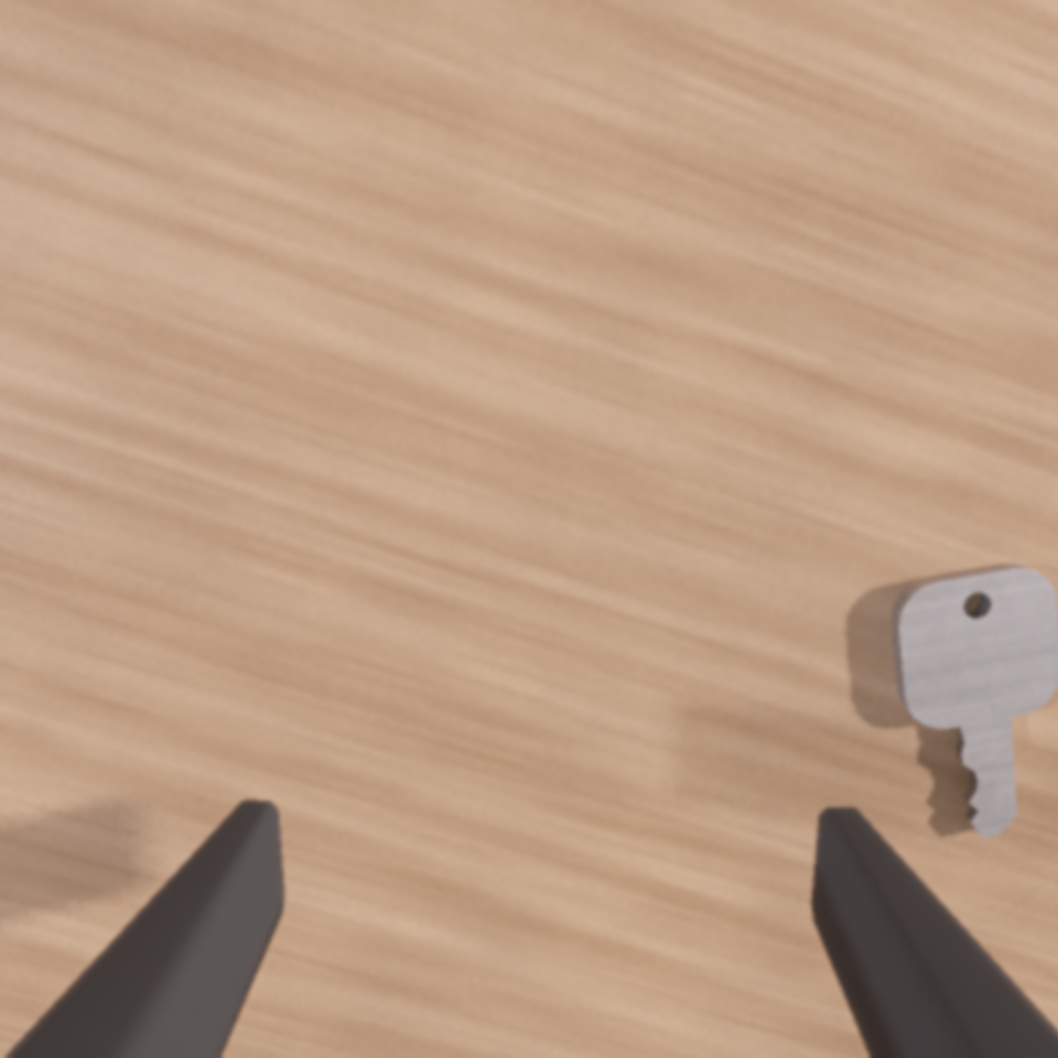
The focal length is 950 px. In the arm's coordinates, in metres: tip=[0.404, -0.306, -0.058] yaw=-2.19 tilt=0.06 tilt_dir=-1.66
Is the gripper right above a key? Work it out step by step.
Key: pixel (979, 668)
Where the gripper would land: (535, 713)
Gap right in the image ≈ 0.064 m
Gap up in the image ≈ 0.007 m
Image right, in the arm's axes = (cos(yaw), sin(yaw)) = (cos(-2.19), sin(-2.19)) = (-0.580, -0.814)
Image up, in the arm's axes = (-sin(yaw), cos(yaw)) = (0.814, -0.580)
Move = gap right × image right + gap up × image up = 0.064 × (-0.580, -0.814) + 0.007 × (0.814, -0.580) = (-0.031, -0.056) m
Goal = tip + move = (0.404, -0.306) + (-0.031, -0.056) = (0.373, -0.362) m
Length of the move = √((-0.031)² + (-0.056)²) = 0.064 m
Lined up (within 0.02 m)? 0.064 ≥ 0.02, so no
